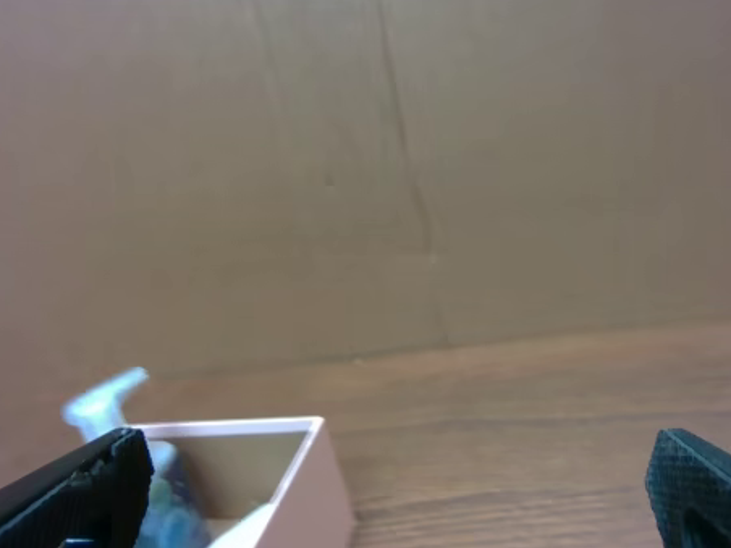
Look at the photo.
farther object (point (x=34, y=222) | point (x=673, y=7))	Point (x=34, y=222)
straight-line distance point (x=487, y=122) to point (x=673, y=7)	0.202 metres
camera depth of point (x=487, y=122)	0.559 metres
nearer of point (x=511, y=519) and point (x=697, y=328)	Point (x=511, y=519)
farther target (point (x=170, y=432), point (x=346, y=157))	Point (x=346, y=157)
